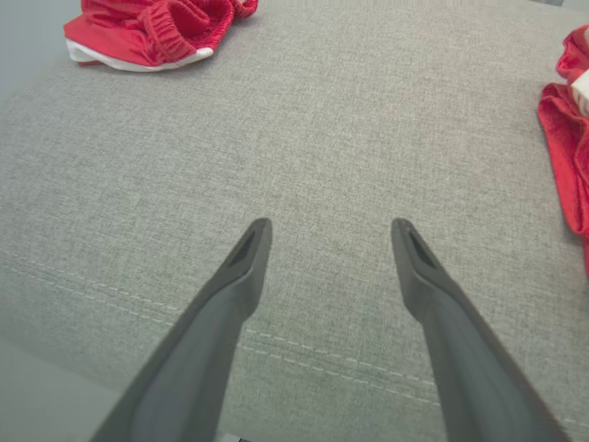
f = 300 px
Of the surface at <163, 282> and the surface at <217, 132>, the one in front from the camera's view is the surface at <163, 282>.
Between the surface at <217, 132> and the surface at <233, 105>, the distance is 24 mm.
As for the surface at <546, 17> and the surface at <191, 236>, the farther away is the surface at <546, 17>.
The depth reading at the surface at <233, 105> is 188 mm.
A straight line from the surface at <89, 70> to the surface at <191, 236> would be 170 mm long.
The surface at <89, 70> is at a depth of 222 mm.
